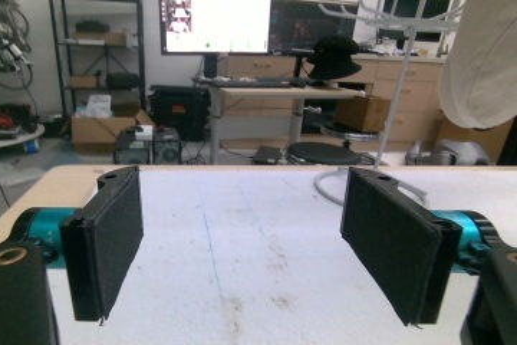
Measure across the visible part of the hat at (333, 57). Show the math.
Actual span: about 21.8 cm
Edge pixels: (330, 36), (336, 78)
Apparent span = sqrt((336 - 330)^2 + (78 - 36)^2) = 42 px
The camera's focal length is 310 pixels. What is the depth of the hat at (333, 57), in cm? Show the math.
Distance = focal length * actual span / apparent span = 310 * 21.8 / 42 = 160.9 cm
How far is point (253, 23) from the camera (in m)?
1.717
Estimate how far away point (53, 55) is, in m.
2.910
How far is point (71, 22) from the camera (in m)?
2.865
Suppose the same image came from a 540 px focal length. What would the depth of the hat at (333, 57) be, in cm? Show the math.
Distance = focal length * actual span / apparent span = 540 * 21.8 / 42 = 280.3 cm
